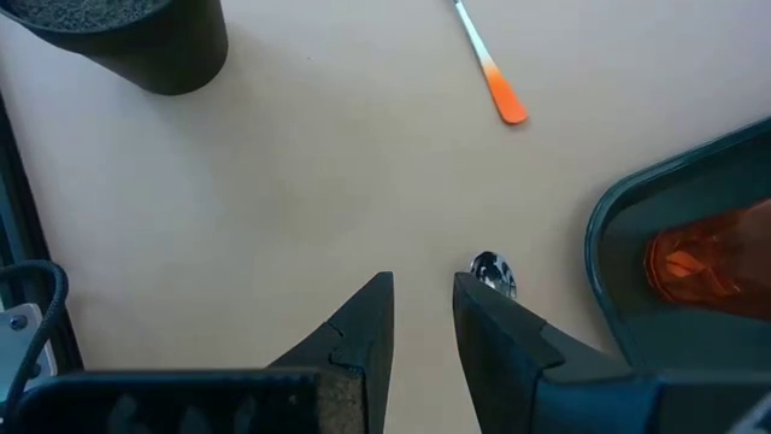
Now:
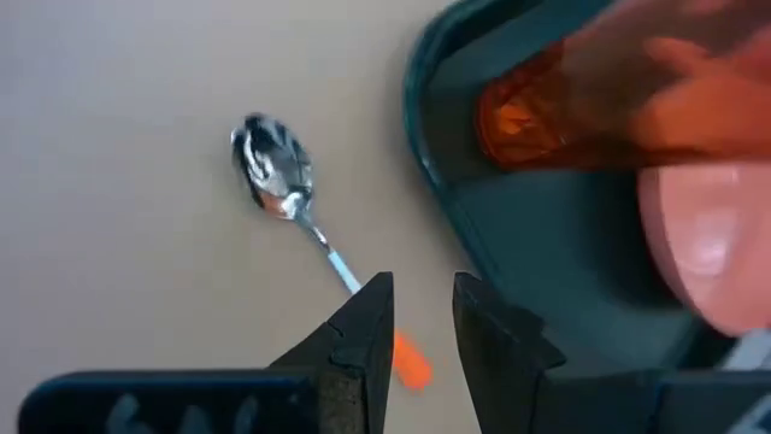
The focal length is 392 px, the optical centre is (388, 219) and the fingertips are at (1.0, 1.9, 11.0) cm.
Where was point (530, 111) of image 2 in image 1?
[700, 261]
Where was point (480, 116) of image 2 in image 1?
[650, 259]
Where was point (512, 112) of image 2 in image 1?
[682, 260]
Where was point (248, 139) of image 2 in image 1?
[483, 268]
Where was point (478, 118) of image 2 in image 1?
[649, 260]
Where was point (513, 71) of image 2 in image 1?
[689, 226]
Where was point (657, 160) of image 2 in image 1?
out of view
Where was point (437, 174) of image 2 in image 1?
[608, 301]
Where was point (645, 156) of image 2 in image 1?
out of view
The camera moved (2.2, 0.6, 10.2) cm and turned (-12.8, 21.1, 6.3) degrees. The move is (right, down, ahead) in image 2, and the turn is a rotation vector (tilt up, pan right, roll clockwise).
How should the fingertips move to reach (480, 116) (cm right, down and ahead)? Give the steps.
In image 1: (650, 259)
Lens distortion: small
Corrected for the turn = (650, 259) rotated by (12.8, -21.1, -6.3) degrees = (475, 153)
Disparity in y = 153 - 116 = 37 px
Pixels from centre = 153 - 219 = -66 px
Depth = (focal length * move down - pixels from centre * move ahead) / disparity = (392 * 0.6 - (-66) * 10.2) / 37 = (235.2 - (-673.2)) / 37 = 908.4 / 37 = 24.6 cm
Right of the camera = (x - centre x) * depth / focal length = (480 - 388) * 24.6 / 392 = 5.8 cm
Down from the camera = (y - centre y) * depth / focal length = (116 - 219) * 24.6 / 392 = -6.5 cm
From the fingertips = (right, down, depth) - fingertips = (5.8, -6.5, 24.6) - (1.0, 1.9, 11.0) = (4.8, -8.4, 13.6) cm
Would closing now pinch that exact spot? no
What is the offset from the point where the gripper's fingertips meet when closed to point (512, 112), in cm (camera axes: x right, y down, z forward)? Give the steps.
In image 1: (682, 260)
Lens distortion: small
Corrected for the turn = (682, 260) rotated by (12.8, -21.1, -6.3) degrees = (498, 152)
Disparity in y = 152 - 112 = 40 px
Pixels from centre = 152 - 219 = -67 px
Depth = (focal length * move down - pixels from centre * move ahead) / disparity = (392 * 0.6 - (-67) * 10.2) / 40 = (235.2 - (-683.4)) / 40 = 918.6 / 40 = 23.0 cm
Right of the camera = (x - centre x) * depth / focal length = (512 - 388) * 23.0 / 392 = 7.3 cm
Down from the camera = (y - centre y) * depth / focal length = (112 - 219) * 23.0 / 392 = -6.3 cm
From the fingertips = (right, down, depth) - fingertips = (7.3, -6.3, 23.0) - (1.0, 1.9, 11.0) = (6.3, -8.2, 12.0) cm
Would closing now pinch that exact spot? no
